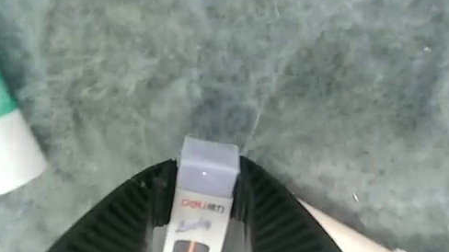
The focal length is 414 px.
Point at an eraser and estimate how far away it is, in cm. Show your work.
Location: (199, 238)
Edges: (167, 231), (224, 242)
Span in the image = sqrt((224 - 167)^2 + (242 - 231)^2) = 58 px
Physical span: about 1.7 cm
Distance = focal length * physical span / span in the image = 414 * 1.7 / 58 = 12.1 cm
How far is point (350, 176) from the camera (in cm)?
13.6
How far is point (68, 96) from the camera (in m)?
0.132
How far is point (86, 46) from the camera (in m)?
0.127
